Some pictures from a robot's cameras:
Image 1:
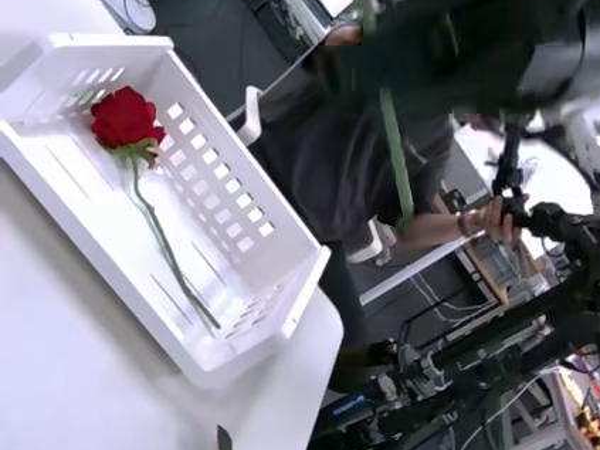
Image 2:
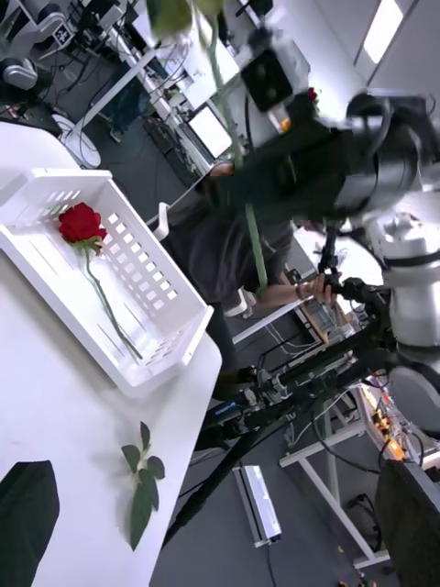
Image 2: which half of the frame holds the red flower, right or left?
Left.

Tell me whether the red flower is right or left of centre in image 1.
Left.

